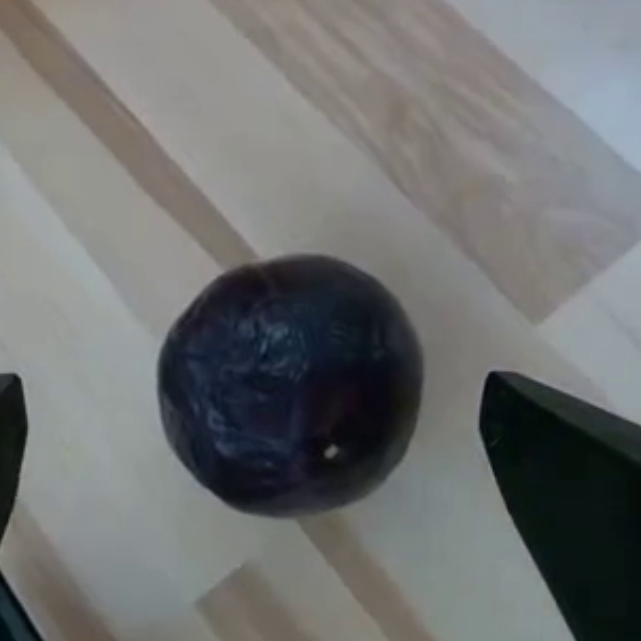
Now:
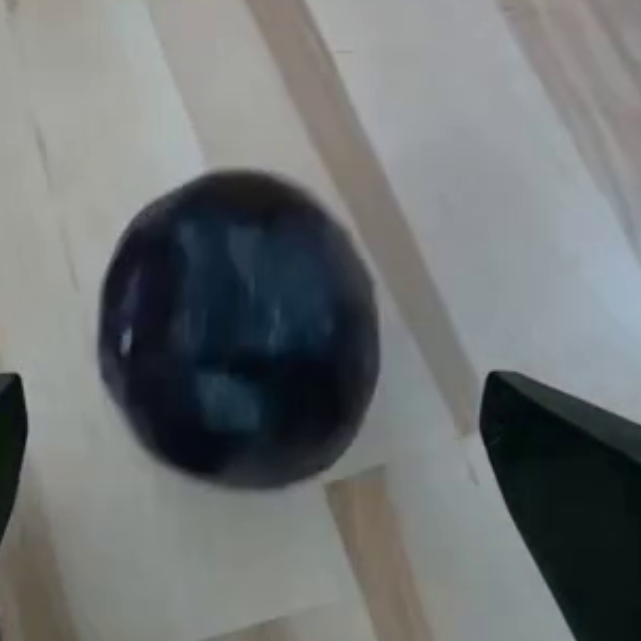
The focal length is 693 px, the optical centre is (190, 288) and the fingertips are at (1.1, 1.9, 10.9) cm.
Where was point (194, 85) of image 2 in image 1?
[53, 187]
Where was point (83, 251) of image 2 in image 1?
[16, 345]
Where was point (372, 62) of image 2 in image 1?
[176, 121]
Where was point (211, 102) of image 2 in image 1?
[71, 197]
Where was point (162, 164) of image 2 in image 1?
[56, 259]
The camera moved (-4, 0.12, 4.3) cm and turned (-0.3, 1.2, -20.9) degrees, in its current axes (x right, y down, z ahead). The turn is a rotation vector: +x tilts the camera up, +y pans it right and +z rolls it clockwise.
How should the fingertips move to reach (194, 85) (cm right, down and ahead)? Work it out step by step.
In image 1: (53, 187)
Lens distortion: small
Corrected for the turn = (53, 187) rotated by (0.3, -1.2, 20.9) degrees = (84, 138)
Shift in x = 84 − 194 = -110 px
Pixels from centre = 84 − 190 = -106 px
Depth = (focal length × move right − pixels from centre × move ahead) / shift = (693 × (-4) − (-106) × 4.3) / (-110) = (-2772 − (-455.8)) / (-110) = -2316.2 / (-110) = 21.1 cm
Right of the camera = (x − centre x) × depth / focal length = (194 − 190) × 21.1 / 693 = 0.1 cm
Down from the camera = (y − centre y) × depth / focal length = (85 − 288) × 21.1 / 693 = -6.2 cm
Offset = (right, down, depth) − fingertips = (0.1, -6.2, 21.1) − (1.1, 1.9, 10.9) = (-1.0, -8.1, 10.2) cm
Between the fingers? no
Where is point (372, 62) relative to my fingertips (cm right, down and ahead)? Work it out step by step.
In image 1: (176, 121)
Lens distortion: small
Corrected for the turn = (176, 121) rotated by (0.3, -1.2, 20.9) degrees = (223, 121)
Shift in x = 223 − 372 = -149 px
Pixels from centre = 223 − 190 = 33 px
Depth = (focal length × move right − pixels from centre × move ahead) / shift = (693 × (-4) − 33 × 4.3) / (-149) = (-2772 − 141.9) / (-149) = -2913.9 / (-149) = 19.6 cm
Right of the camera = (x − centre x) × depth / focal length = (372 − 190) × 19.6 / 693 = 5.1 cm
Down from the camera = (y − centre y) × depth / focal length = (62 − 288) × 19.6 / 693 = -6.4 cm
Offset = (right, down, depth) − fingertips = (5.1, -6.4, 19.6) − (1.1, 1.9, 10.9) = (4.0, -8.3, 8.7) cm
Between the fingers? no
